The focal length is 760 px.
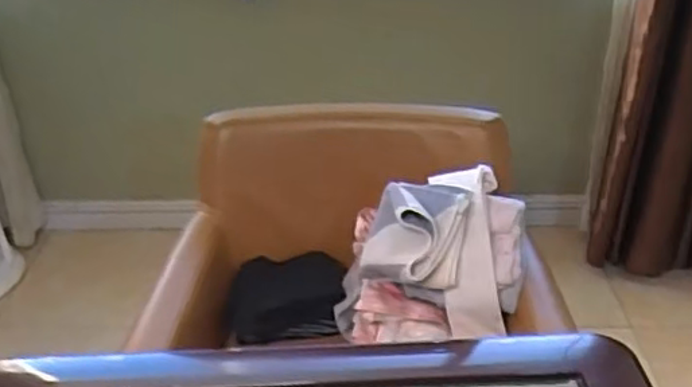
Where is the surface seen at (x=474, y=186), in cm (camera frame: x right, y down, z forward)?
(21.8, -1.3, 129.0)

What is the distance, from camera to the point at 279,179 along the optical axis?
1.442 metres

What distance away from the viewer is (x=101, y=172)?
99.68 inches

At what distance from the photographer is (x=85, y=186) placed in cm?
253.4

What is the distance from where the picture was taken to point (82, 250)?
2.477 m

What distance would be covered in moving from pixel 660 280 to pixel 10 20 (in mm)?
2013

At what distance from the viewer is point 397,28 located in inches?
93.61

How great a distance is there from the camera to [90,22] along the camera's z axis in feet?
7.417

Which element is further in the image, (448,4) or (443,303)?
(448,4)

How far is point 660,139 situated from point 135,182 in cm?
165.2

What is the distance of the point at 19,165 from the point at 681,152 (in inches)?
75.41

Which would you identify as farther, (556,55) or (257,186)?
(556,55)

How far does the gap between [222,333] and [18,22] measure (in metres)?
1.251

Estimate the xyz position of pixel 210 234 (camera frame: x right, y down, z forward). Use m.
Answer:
(-0.256, 0.078, 1.443)

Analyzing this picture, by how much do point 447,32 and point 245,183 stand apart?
1.135m

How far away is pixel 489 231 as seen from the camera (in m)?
1.268

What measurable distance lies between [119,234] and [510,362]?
1885mm

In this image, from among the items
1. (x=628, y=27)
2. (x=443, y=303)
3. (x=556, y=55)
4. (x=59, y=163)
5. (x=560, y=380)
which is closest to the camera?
(x=560, y=380)

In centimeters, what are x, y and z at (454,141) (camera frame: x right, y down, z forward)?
(20.3, -9.7, 142.5)

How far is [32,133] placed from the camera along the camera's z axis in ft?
7.935

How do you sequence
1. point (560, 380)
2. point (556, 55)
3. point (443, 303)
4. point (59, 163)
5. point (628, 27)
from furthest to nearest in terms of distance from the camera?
point (59, 163) → point (556, 55) → point (628, 27) → point (443, 303) → point (560, 380)

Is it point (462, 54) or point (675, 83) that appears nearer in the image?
point (675, 83)

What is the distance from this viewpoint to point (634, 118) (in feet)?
6.622
